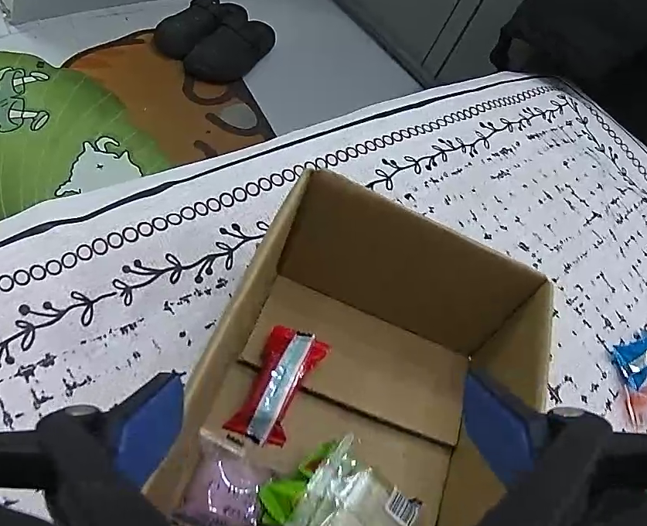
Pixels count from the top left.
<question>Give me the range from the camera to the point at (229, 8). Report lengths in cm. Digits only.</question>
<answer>123.0</answer>
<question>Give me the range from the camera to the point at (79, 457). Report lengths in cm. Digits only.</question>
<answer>8.1</answer>
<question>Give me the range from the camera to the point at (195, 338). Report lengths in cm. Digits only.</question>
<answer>33.2</answer>
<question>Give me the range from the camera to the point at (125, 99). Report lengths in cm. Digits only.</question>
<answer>104.4</answer>
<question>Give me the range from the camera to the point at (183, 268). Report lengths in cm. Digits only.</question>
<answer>35.0</answer>
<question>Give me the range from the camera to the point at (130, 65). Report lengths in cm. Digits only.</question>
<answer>110.6</answer>
